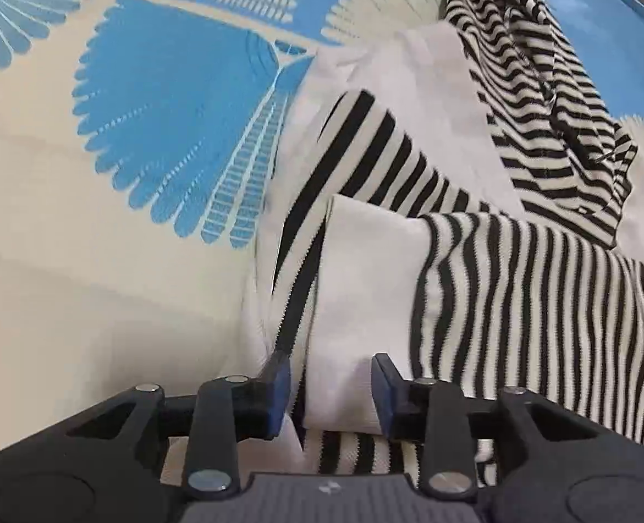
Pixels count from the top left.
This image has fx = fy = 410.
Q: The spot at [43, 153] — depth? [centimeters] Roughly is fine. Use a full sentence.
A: The z-distance from the camera to the spot at [43, 153] is 20 centimeters.
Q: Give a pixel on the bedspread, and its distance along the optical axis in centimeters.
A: [70, 226], 19 centimeters
